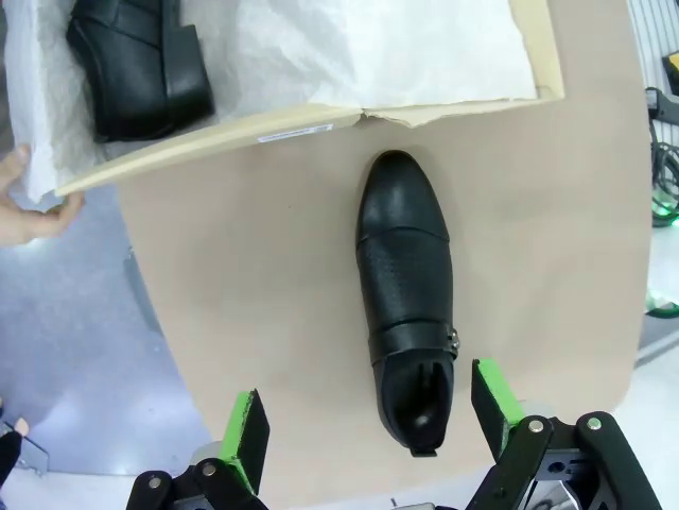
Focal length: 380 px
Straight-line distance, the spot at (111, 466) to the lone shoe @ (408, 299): 212 centimeters.
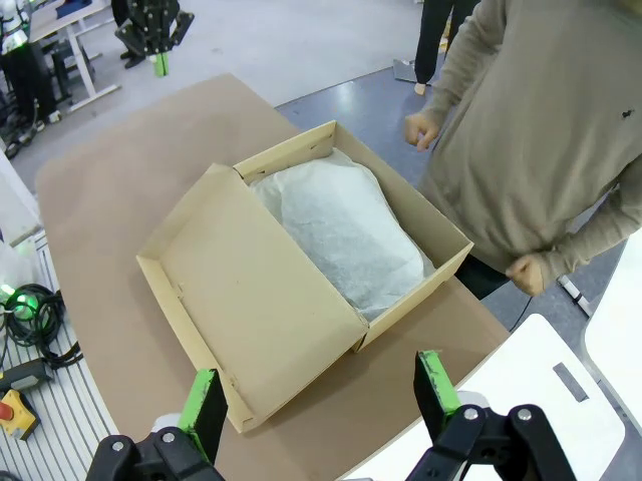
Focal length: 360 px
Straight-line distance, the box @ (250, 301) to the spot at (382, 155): 178 centimeters.
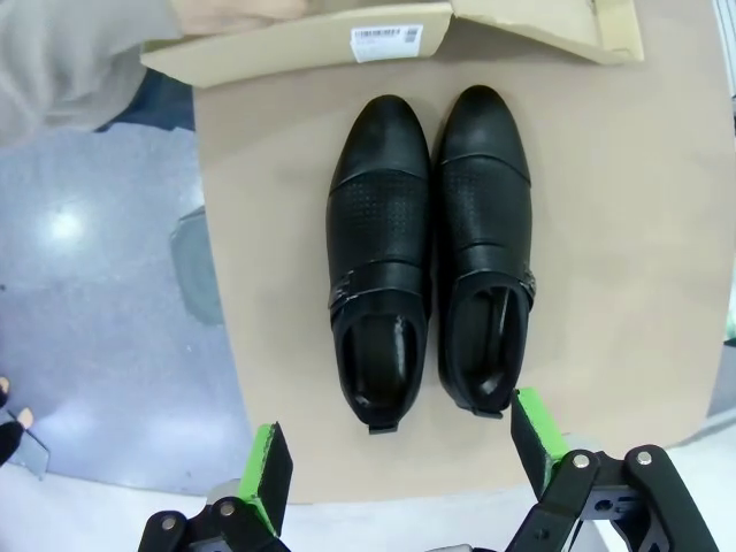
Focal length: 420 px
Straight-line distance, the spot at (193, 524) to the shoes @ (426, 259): 26 centimeters.
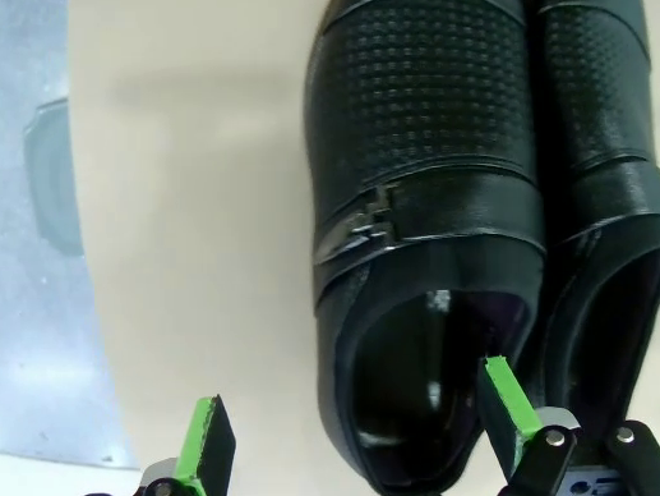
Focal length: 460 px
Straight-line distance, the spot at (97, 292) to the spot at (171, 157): 8 centimeters.
